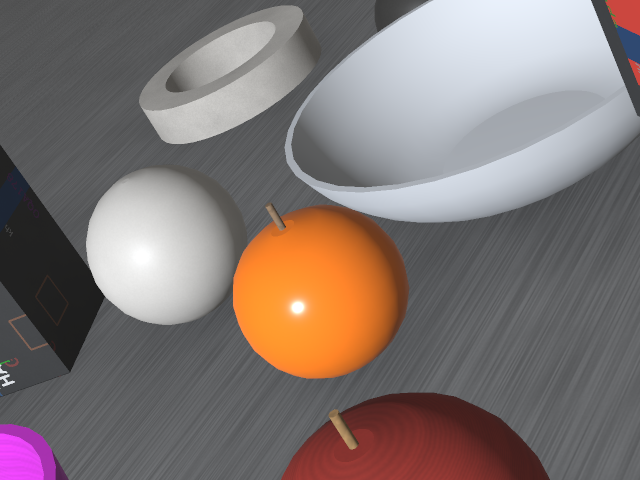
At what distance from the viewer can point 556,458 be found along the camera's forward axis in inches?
12.54

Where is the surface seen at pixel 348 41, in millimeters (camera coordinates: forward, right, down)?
(675, 17, -117)

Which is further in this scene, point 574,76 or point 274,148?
point 274,148

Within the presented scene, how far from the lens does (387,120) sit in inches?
20.02

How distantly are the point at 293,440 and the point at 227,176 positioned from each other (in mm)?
239

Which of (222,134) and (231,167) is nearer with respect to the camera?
(231,167)

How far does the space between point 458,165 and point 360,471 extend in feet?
0.804

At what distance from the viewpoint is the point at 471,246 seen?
428mm

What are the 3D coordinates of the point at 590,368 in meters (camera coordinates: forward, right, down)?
(0.342, 0.081, 0.038)

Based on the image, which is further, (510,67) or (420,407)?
(510,67)

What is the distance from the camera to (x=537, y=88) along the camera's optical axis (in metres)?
0.497

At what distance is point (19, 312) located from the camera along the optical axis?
19.07 inches

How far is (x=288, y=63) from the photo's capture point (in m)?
0.651

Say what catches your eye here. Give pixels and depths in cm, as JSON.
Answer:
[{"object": "ball", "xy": [166, 244], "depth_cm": 44.4}]

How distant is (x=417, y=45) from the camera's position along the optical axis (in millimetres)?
523

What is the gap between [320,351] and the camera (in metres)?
0.372

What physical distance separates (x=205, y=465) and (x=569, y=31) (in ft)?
0.813

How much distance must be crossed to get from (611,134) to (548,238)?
0.154 feet
